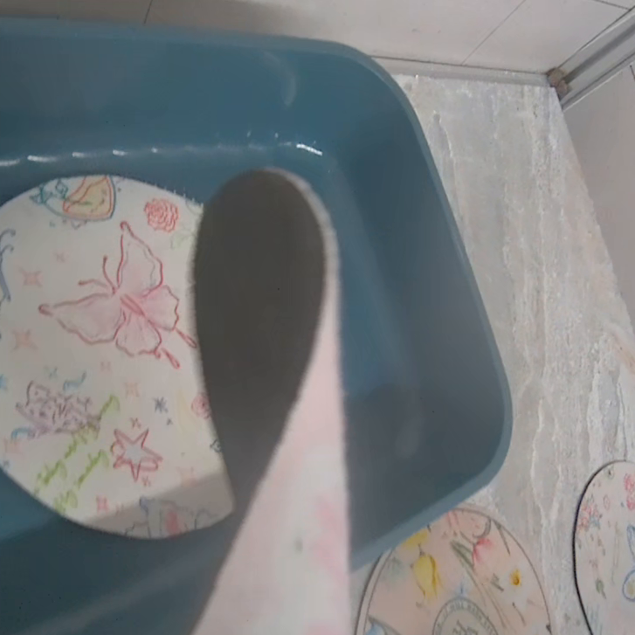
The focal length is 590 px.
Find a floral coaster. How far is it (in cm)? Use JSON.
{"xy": [65, 323], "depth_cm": 26.7}
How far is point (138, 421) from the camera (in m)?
0.278
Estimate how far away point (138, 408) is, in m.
0.279
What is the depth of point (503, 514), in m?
0.418
